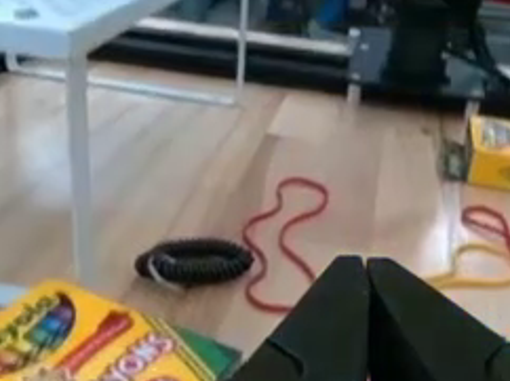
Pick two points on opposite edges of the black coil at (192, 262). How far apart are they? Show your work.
Physical span ≈ 6.0 cm
Endpoints: (135, 269), (250, 256)
Span in pixels = √((250 - 135)² + (269 - 256)²) = 116 px
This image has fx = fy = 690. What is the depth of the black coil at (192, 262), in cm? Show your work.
Distance from the camera = focal length · physical span / span in pixels = 690 · 6.0 / 116 = 35.7 cm
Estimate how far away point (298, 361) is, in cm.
7.1
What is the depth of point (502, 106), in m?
0.621
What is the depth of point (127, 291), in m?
0.339
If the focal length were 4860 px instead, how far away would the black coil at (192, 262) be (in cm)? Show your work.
Distance from the camera = focal length · physical span / span in pixels = 4860 · 6.0 / 116 = 251.4 cm
